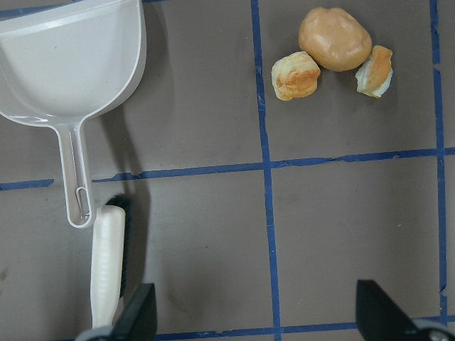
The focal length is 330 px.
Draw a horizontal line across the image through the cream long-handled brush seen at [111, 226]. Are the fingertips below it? yes
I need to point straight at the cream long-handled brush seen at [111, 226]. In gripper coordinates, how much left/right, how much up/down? left by 16.5 cm, then down by 4.4 cm
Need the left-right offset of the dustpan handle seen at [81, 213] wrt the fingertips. left by 19.0 cm
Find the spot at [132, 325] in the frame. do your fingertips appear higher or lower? higher
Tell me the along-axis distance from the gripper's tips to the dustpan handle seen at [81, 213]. approx. 23.6 cm
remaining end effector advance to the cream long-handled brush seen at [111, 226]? approx. 26.3 cm
